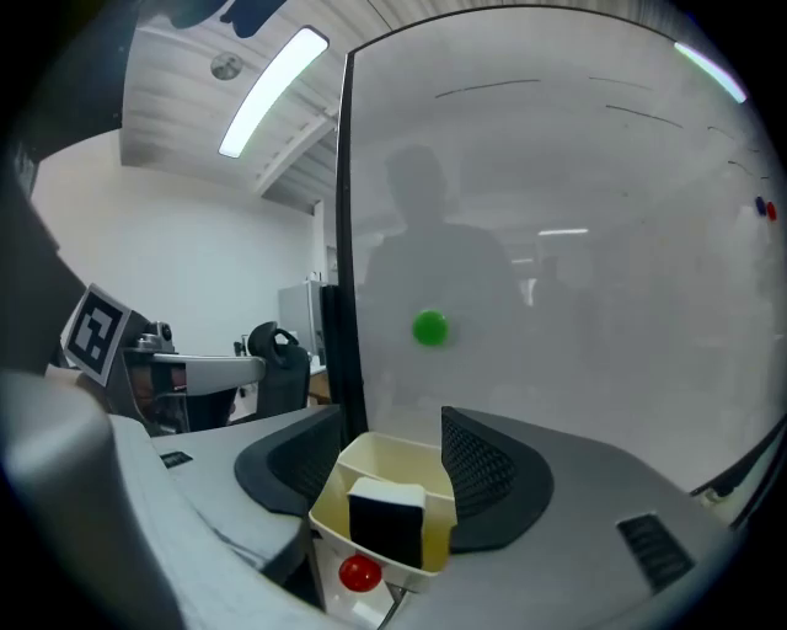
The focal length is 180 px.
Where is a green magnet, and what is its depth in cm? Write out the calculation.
Location: (428, 329)
Opposite edges: (412, 328), (448, 328)
Apparent size = 448 - 412 = 36 px
Physical size ≈ 3.0 cm
Distance from the camera = focal length × physical size / apparent size = 180 × 3.0 / 36 = 15.0 cm
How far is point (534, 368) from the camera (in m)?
0.121
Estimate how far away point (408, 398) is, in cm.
16.6
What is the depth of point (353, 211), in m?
0.190
